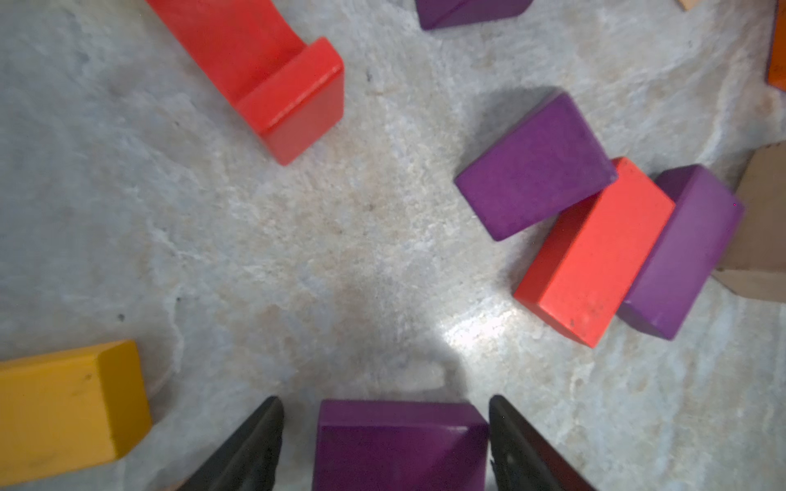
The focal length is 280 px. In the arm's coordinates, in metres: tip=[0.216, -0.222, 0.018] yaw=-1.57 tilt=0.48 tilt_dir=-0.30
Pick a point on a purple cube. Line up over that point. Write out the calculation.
Purple cube: pixel (386, 445)
Going straight down, the gripper lands at: (388, 404)
Gap right in the picture ≈ -0.002 m
Gap up in the picture ≈ -0.008 m
Picture right, in the arm's axes = (cos(yaw), sin(yaw)) = (cos(-1.57), sin(-1.57)) = (0.001, -1.000)
Picture up, in the arm's axes = (-sin(yaw), cos(yaw)) = (1.000, 0.001)
Move = gap right * picture right + gap up * picture up = -0.002 * (0.001, -1.000) + (-0.008) * (1.000, 0.001) = (-0.008, 0.002) m
New position = tip + move = (0.216, -0.222) + (-0.008, 0.002) = (0.208, -0.220) m
Length of the move = sqrt((-0.008)^2 + 0.002^2) = 0.008 m
Lined up already (within 0.02 m)? 0.008 < 0.02, so yes
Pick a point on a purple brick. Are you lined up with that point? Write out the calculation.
Purple brick: pixel (547, 166)
Going straight down, the gripper lands at: (388, 404)
Gap right in the picture ≈ 0.049 m
Gap up in the picture ≈ 0.075 m
Picture right, in the arm's axes = (cos(yaw), sin(yaw)) = (cos(-1.57), sin(-1.57)) = (0.001, -1.000)
Picture up, in the arm's axes = (-sin(yaw), cos(yaw)) = (1.000, 0.001)
Move = gap right * picture right + gap up * picture up = 0.049 * (0.001, -1.000) + 0.075 * (1.000, 0.001) = (0.075, -0.049) m
New position = tip + move = (0.216, -0.222) + (0.075, -0.049) = (0.291, -0.271) m
Length of the move = sqrt(0.075^2 + (-0.049)^2) = 0.090 m
Lined up (within 0.02 m)? 0.090 >= 0.02, so no
